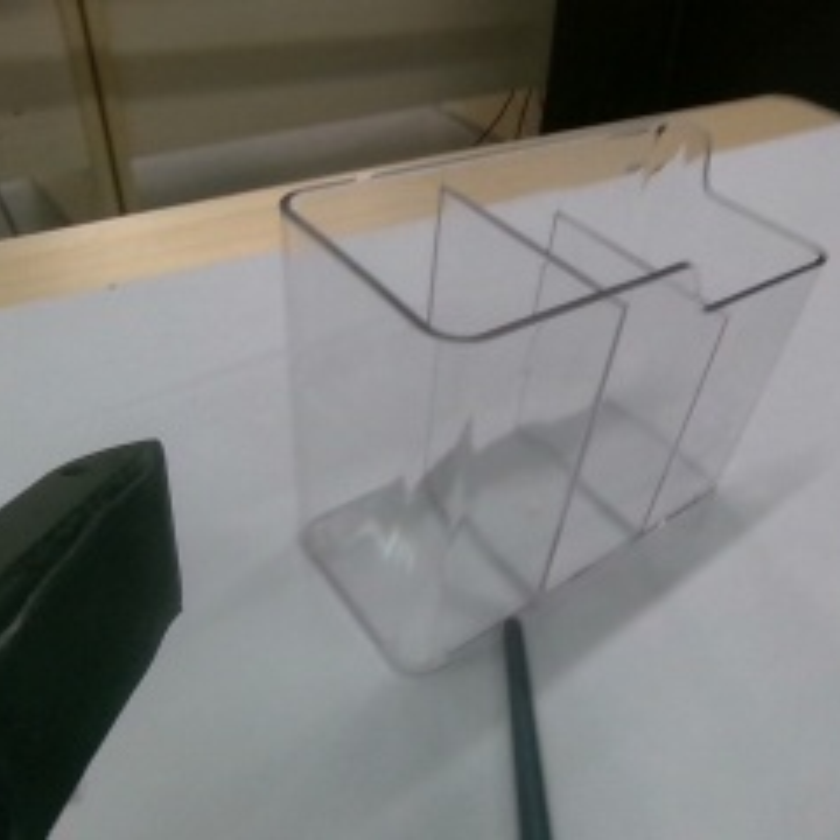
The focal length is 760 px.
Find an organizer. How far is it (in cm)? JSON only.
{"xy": [516, 425], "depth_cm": 14.7}
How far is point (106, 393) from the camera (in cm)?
25.6
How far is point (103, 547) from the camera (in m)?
0.074
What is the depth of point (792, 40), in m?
1.312
